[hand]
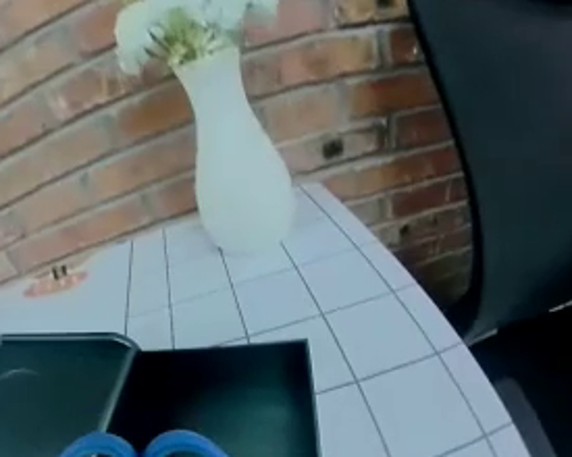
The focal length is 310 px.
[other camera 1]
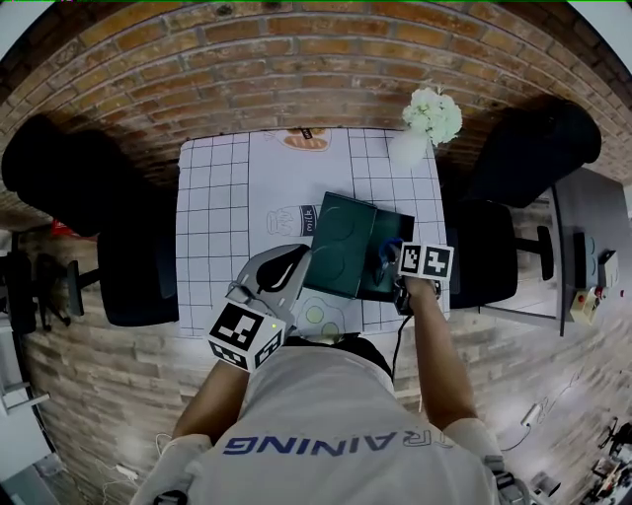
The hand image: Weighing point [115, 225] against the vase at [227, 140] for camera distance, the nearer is the vase at [227, 140].
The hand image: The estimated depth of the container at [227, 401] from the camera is 8.4 in.
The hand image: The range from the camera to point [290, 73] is 15.8 in.
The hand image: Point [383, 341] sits 10.0 in from the camera.
